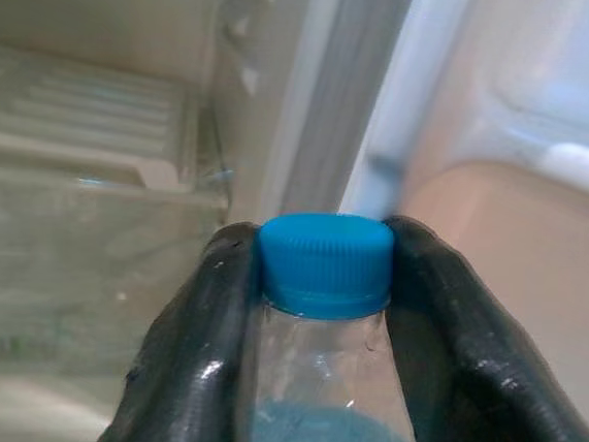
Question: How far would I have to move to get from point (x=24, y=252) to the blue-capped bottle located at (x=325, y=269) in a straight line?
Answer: 13.8 inches

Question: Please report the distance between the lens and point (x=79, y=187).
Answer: 12.5 inches

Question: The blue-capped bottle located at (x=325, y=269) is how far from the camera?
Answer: 3.3 inches

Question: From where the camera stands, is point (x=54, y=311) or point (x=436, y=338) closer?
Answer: point (x=436, y=338)

